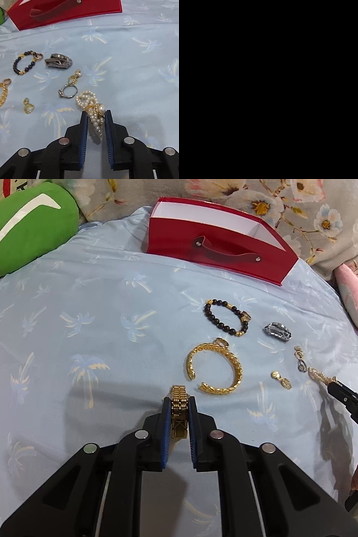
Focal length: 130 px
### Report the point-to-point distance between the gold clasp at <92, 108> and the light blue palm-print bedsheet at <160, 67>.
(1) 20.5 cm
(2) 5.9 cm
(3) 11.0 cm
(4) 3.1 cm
(3) 11.0 cm

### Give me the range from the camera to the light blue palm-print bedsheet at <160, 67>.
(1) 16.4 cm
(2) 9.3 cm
(1) 16.4 cm

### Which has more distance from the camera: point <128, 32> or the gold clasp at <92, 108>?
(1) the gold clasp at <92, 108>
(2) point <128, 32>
(2) point <128, 32>

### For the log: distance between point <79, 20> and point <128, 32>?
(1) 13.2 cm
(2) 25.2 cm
(1) 13.2 cm

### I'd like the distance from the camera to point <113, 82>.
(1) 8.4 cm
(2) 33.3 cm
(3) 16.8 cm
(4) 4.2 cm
(3) 16.8 cm

